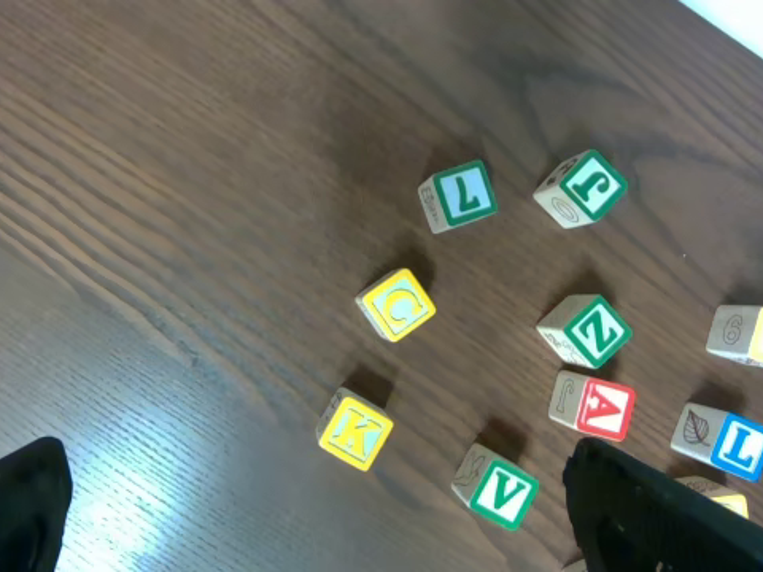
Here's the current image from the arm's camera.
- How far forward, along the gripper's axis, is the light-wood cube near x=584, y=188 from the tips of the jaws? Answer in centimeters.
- 20.9 centimeters
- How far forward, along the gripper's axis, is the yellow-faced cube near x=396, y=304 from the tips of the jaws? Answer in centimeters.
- 17.2 centimeters
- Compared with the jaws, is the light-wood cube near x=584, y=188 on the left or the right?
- right
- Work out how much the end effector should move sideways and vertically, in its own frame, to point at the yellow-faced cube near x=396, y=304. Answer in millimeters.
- right 44 millimeters / down 57 millimeters
